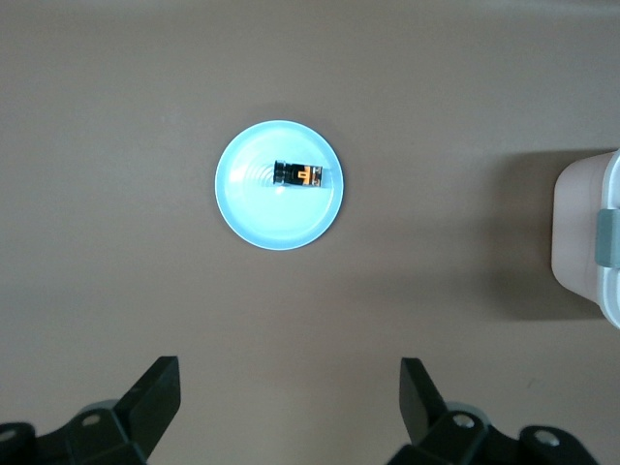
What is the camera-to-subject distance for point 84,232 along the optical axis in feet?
1.86

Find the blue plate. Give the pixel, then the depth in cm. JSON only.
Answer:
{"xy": [278, 217], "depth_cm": 55.8}

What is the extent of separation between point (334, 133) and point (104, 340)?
0.48 meters

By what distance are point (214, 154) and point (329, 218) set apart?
0.637ft

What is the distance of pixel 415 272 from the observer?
1.865ft

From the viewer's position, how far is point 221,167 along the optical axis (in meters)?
0.54

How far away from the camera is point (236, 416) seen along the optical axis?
597 mm

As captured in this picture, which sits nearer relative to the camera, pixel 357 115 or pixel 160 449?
pixel 357 115

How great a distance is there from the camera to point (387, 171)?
0.55 m

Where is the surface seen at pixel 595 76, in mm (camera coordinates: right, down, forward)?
(405, -230, 534)

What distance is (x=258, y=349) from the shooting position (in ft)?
1.92

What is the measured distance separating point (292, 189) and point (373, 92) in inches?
7.19

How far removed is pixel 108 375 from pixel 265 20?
59.1 cm

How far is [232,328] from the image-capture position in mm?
581

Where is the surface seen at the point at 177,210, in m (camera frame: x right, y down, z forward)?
(-0.203, -0.039, 0.562)

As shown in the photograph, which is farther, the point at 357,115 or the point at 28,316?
the point at 28,316

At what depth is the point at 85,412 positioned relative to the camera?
4.21 inches
